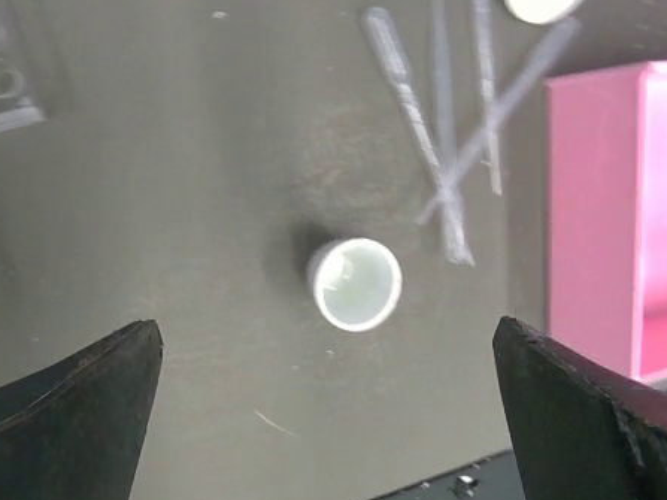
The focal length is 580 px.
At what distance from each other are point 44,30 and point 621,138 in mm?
282

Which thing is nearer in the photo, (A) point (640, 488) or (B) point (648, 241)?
(A) point (640, 488)

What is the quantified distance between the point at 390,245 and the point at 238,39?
135 mm

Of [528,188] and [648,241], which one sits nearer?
[528,188]

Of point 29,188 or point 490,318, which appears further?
point 490,318

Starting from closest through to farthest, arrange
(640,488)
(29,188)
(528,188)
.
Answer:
(640,488)
(29,188)
(528,188)

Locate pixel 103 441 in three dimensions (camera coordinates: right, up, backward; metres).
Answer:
(-0.045, -0.037, -0.112)

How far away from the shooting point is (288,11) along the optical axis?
0.29m

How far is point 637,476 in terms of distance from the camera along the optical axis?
0.263 feet

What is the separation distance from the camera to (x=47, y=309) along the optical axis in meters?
0.27

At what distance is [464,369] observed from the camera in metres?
0.36

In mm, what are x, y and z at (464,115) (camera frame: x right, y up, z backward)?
(74, 76, -332)

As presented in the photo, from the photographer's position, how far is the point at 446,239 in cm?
34.3

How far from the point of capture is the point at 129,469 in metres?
0.12

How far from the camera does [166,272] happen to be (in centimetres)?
28.8

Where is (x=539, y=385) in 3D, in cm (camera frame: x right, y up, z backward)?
(4.1, -2.7, -11.7)

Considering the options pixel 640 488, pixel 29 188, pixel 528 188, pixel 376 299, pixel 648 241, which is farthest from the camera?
pixel 648 241

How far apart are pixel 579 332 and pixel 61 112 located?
0.31m

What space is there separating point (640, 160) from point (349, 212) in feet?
0.49

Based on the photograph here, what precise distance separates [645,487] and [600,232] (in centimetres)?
27.2

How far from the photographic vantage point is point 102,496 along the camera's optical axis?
4.37 inches

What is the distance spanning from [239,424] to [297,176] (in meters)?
0.14

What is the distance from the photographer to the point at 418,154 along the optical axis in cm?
32.6
